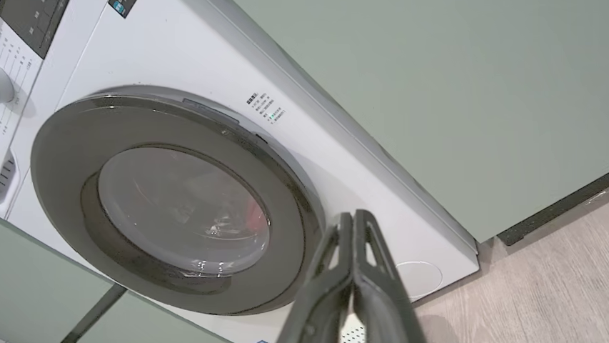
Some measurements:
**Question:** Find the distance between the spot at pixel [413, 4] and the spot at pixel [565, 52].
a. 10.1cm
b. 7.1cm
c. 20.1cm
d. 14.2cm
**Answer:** c

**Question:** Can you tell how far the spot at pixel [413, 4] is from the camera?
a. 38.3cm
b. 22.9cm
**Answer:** a

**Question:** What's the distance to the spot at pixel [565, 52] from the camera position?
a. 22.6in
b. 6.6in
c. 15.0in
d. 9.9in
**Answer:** c

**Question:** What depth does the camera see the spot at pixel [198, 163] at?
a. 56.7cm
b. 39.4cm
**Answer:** a

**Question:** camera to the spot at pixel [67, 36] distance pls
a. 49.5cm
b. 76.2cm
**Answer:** a

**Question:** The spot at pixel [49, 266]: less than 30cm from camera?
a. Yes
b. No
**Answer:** b

